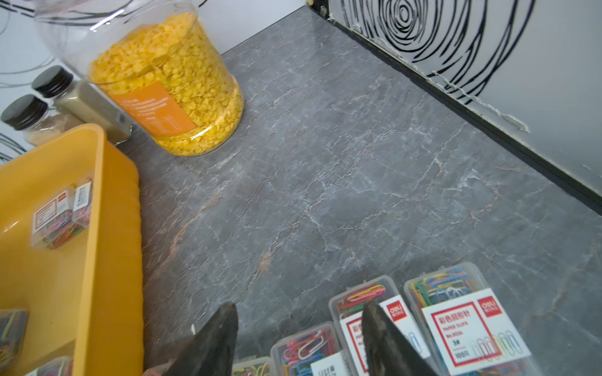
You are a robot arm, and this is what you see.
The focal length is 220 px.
Could you work out the distance between the table near x=331, y=161 and the point at x=424, y=101?
12.9 cm
Is the point at x=424, y=101 nearer than 10 cm to the camera or not? Reply YES or NO.
NO
The point at x=111, y=130 or the table near x=331, y=161: which one is nearer the camera?
the table near x=331, y=161
The point at x=268, y=37 farther than the point at x=233, y=329 by?
30.4 cm
